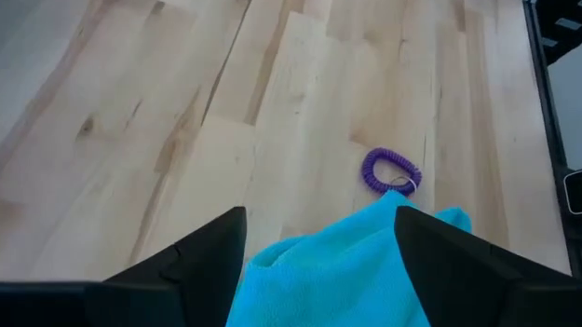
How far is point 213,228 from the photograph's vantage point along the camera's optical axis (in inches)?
3.38

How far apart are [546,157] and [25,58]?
0.515 meters

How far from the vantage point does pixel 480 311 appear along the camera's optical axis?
0.213ft

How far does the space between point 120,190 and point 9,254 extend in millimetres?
75

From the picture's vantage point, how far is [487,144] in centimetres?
31.5

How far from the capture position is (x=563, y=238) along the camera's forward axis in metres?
0.287

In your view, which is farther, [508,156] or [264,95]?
[508,156]

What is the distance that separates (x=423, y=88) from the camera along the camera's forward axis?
0.329 meters

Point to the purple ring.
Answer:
[389, 171]

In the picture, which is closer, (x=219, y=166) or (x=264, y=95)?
(x=219, y=166)

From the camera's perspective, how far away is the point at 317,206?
0.253 m

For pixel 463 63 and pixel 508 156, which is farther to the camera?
pixel 463 63

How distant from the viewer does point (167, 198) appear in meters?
0.233

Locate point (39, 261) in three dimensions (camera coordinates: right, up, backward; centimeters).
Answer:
(-16.8, -6.5, -20.2)

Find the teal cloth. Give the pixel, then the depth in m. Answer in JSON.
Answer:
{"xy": [349, 265], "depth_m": 0.191}

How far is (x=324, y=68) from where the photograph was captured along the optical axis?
313 millimetres

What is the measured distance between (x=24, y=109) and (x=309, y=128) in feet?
0.757

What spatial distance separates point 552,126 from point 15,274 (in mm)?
520

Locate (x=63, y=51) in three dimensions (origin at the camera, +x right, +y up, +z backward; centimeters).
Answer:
(-19.8, 9.7, -26.4)
